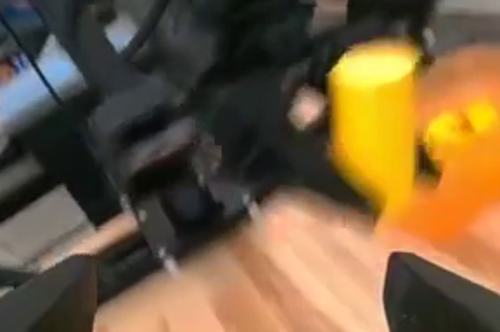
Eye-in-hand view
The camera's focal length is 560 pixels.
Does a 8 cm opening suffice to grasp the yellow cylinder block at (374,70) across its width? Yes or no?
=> yes
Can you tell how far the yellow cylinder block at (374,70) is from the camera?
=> Close to 23.9 cm.
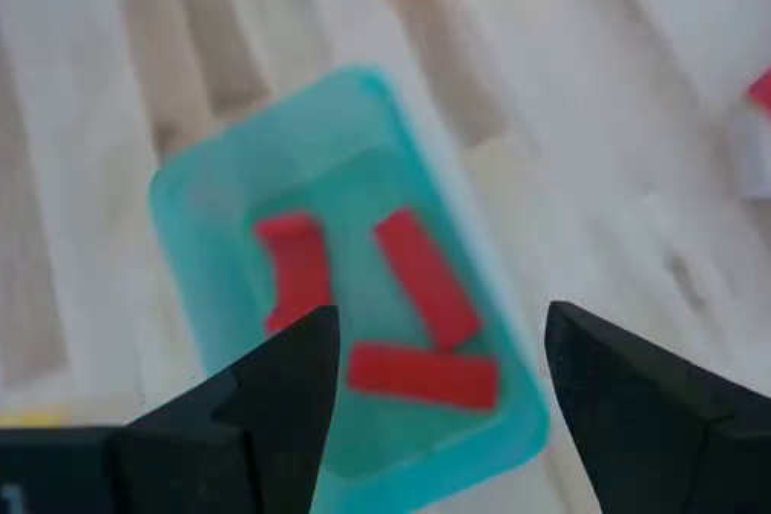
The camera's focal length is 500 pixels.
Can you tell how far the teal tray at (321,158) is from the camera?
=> Close to 28.6 cm.
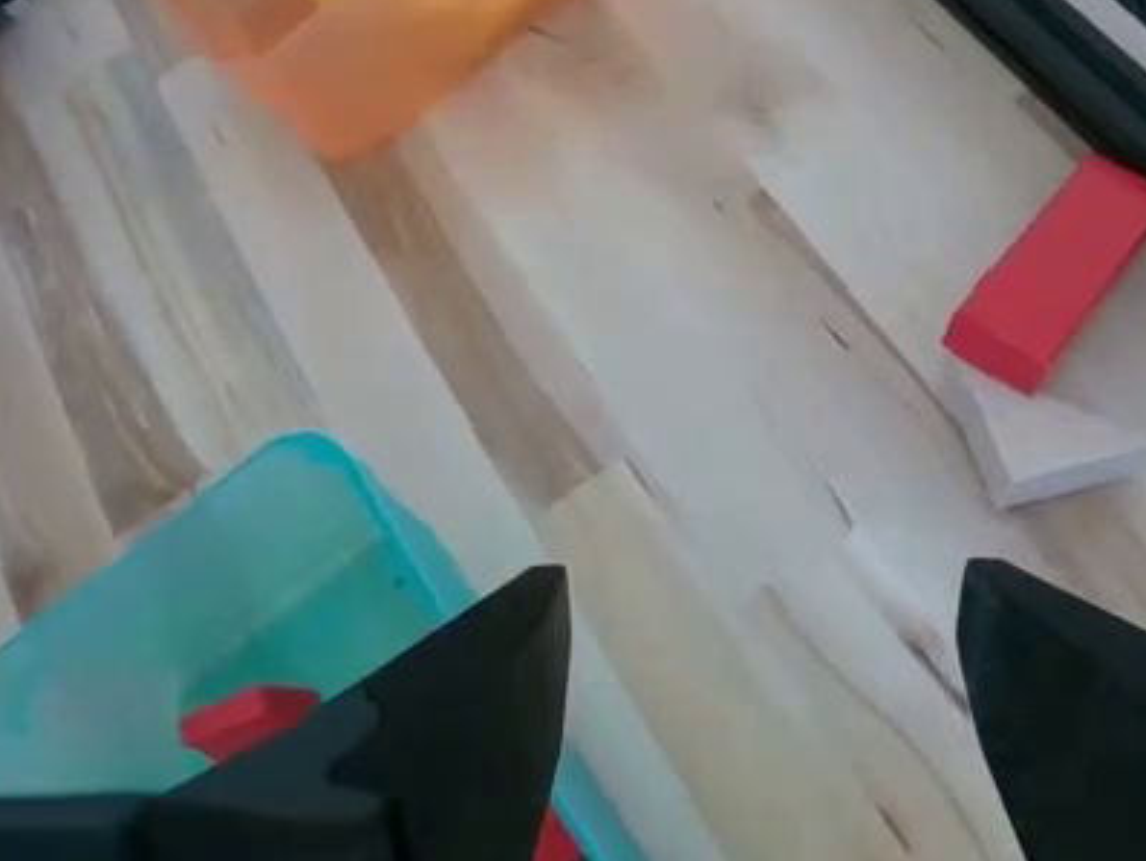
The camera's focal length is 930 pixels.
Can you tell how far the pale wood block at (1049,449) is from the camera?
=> Close to 25.4 cm.
